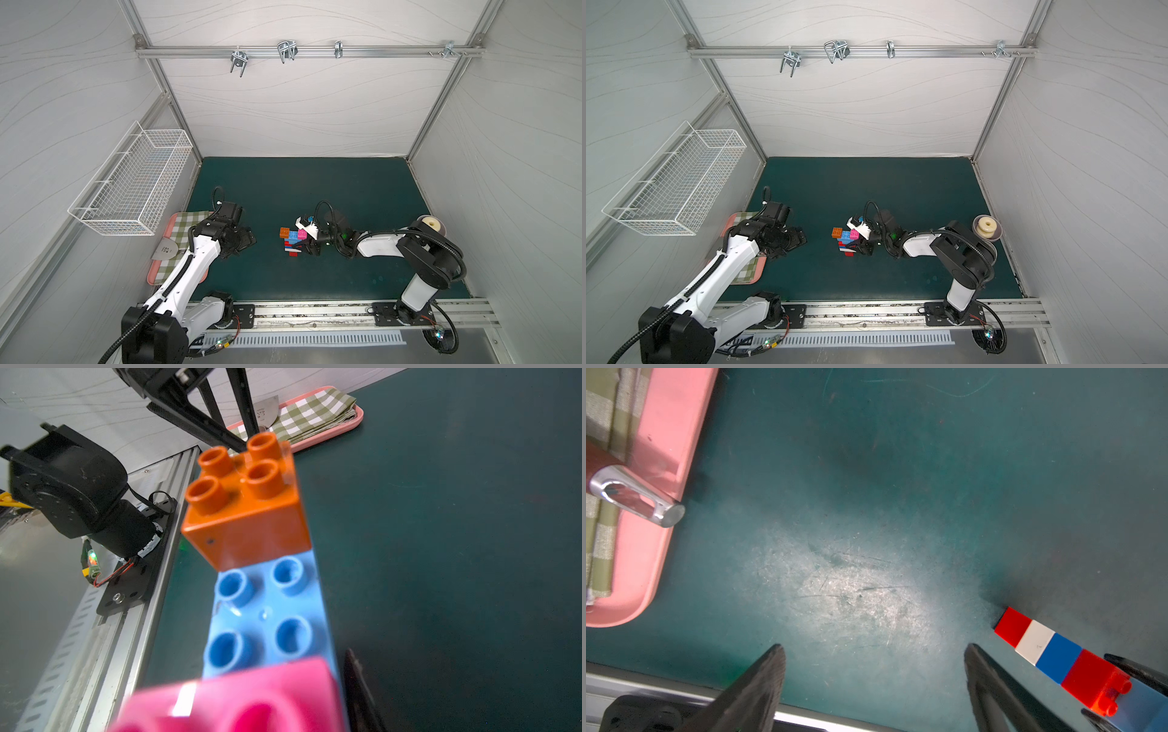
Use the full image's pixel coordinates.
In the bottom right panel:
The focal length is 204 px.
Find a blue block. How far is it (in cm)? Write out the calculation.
Position in the image: (1058, 658)
Edge pixels: (1047, 675), (1069, 640)
Span in pixels = √((1069 - 1047)² + (675 - 640)²) = 41 px
Actual span ≈ 3.2 cm
Distance from the camera = focal length · actual span / span in pixels = 204 · 3.2 / 41 = 15.9 cm
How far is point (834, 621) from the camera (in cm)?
19.1
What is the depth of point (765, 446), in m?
0.149
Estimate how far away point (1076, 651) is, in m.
0.154
